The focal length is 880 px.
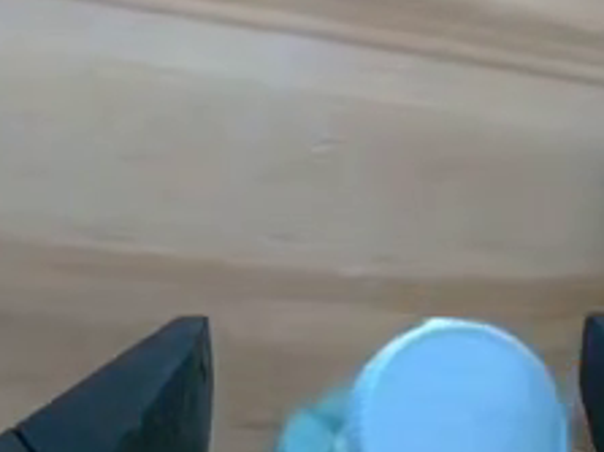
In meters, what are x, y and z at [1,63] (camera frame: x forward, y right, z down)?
(0.171, -0.058, -0.032)

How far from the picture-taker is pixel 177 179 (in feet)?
0.568

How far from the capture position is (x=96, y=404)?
0.264 feet

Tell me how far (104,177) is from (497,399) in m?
0.093

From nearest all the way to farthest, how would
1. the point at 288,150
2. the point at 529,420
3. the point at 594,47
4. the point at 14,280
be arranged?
the point at 529,420 < the point at 14,280 < the point at 288,150 < the point at 594,47

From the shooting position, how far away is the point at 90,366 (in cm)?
15.9

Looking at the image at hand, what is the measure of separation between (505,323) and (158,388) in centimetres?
11.3

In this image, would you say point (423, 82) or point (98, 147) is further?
point (423, 82)

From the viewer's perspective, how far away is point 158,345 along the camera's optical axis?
0.097 m

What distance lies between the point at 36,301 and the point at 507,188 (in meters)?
0.100

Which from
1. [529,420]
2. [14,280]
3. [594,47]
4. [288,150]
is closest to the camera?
[529,420]

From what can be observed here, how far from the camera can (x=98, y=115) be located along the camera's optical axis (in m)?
0.173

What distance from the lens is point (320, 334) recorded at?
0.563 ft

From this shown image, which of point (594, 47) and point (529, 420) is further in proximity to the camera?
point (594, 47)

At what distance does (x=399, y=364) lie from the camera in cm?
10.6

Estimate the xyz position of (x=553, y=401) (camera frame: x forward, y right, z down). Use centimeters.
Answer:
(10.8, 3.1, 2.2)

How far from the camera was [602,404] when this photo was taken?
3.89 inches

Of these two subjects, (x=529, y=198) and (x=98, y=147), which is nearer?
(x=98, y=147)

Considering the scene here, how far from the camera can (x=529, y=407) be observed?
107mm

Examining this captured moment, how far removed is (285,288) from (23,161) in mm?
55

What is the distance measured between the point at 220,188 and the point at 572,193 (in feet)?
0.261

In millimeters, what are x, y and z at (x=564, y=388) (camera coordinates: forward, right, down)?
(181, 54, 33)

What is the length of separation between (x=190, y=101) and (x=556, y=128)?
0.083 meters
